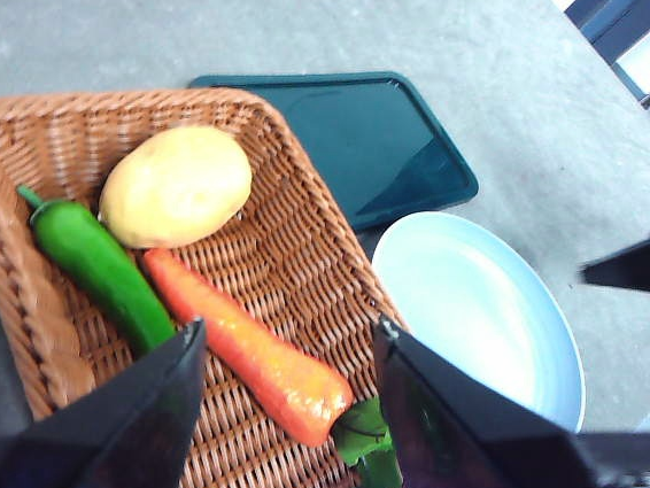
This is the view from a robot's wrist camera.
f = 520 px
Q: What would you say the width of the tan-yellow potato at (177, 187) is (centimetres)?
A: 6.3 centimetres
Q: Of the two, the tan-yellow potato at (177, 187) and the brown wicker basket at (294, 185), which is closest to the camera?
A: the tan-yellow potato
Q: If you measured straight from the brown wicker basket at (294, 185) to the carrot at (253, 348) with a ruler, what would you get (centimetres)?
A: 11.6 centimetres
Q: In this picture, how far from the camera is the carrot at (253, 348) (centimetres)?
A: 27.6 centimetres
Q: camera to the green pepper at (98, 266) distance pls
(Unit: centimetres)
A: 26.5 centimetres
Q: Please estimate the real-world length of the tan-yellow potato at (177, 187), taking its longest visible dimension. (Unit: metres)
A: 0.089 metres
